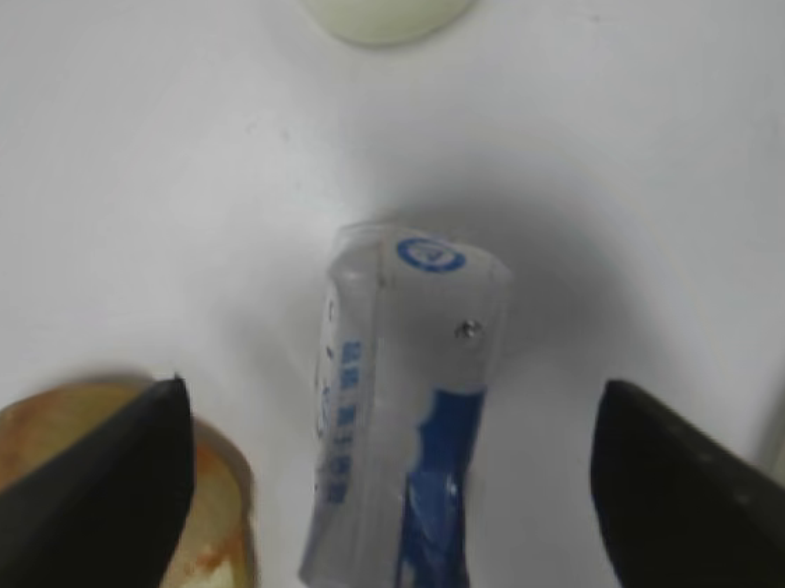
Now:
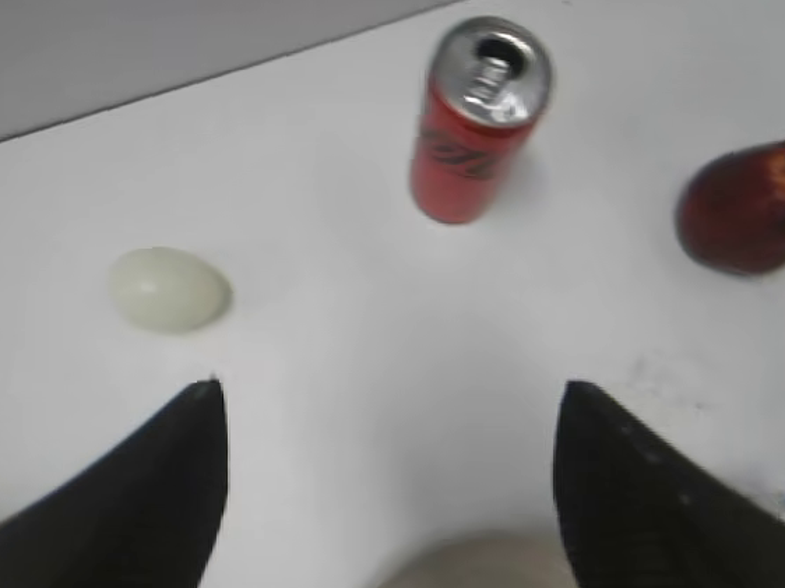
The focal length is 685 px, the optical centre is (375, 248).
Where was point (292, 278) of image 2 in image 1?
out of view
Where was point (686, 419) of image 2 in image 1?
out of view
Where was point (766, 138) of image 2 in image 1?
out of view
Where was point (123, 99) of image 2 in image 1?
out of view
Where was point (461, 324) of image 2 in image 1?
out of view
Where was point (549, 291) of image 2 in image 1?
out of view
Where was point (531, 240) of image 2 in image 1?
out of view
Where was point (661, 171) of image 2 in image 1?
out of view
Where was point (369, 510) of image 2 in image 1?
[755, 318]
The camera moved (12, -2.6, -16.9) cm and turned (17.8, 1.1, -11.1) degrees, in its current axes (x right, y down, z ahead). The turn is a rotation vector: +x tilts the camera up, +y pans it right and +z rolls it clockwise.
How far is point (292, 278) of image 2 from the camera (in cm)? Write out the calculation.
In image 1: out of view, so can't triangulate
Estimated depth ≈ 42.8 cm
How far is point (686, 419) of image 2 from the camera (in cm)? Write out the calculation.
In image 1: out of view, so can't triangulate
Estimated depth ≈ 41.5 cm
